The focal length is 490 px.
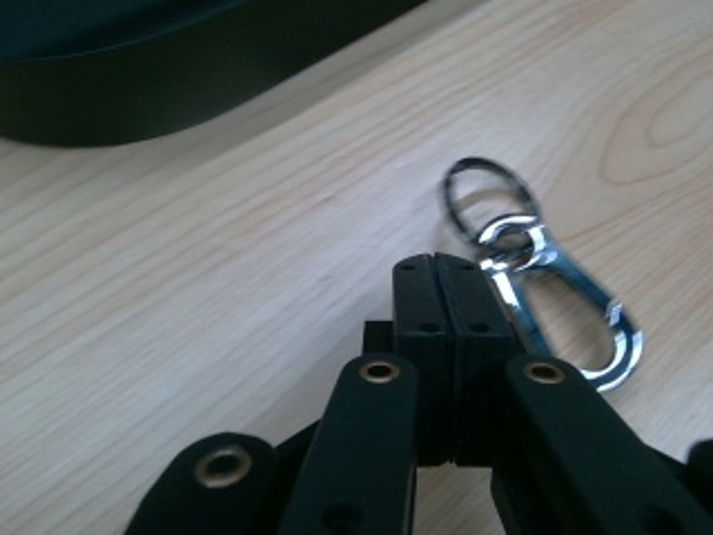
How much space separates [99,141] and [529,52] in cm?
13.9

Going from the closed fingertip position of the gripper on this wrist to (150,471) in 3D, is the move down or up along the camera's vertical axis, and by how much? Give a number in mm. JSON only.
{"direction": "down", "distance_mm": 37}

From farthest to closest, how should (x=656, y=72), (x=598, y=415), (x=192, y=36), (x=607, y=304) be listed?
(x=656, y=72), (x=192, y=36), (x=607, y=304), (x=598, y=415)

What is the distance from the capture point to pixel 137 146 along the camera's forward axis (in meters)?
0.149

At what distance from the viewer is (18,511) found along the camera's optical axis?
10.6 centimetres

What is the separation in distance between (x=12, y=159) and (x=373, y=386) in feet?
0.462

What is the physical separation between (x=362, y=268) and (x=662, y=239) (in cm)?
8.1

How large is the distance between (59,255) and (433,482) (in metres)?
0.112

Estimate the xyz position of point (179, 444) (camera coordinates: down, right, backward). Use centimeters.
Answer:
(4.0, -3.9, -11.0)

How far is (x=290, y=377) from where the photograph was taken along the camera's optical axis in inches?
4.53

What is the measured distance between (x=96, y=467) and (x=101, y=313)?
0.037 meters

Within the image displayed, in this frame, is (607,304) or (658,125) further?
(658,125)

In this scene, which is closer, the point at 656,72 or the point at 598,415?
the point at 598,415

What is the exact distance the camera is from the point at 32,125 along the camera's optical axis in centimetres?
14.3

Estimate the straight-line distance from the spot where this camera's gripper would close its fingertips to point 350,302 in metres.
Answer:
0.020

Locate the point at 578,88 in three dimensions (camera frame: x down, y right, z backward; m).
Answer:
(-0.058, 0.071, -0.151)

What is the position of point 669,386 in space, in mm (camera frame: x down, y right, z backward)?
(28, 73, -108)

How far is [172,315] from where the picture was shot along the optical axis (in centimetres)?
12.4

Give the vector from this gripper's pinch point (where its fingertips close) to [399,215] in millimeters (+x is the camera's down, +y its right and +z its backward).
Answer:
(-22, -4, -20)

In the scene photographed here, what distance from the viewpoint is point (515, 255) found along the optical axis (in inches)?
4.62

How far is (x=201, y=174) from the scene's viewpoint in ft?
0.469

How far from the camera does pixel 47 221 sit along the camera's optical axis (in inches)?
5.45

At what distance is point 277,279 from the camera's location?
0.127 m

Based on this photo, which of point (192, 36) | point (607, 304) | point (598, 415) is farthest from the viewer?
point (192, 36)

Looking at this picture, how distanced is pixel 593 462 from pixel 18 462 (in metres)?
0.118

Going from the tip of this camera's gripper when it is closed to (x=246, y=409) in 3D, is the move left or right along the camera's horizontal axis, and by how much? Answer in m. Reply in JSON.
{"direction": "left", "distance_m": 0.042}
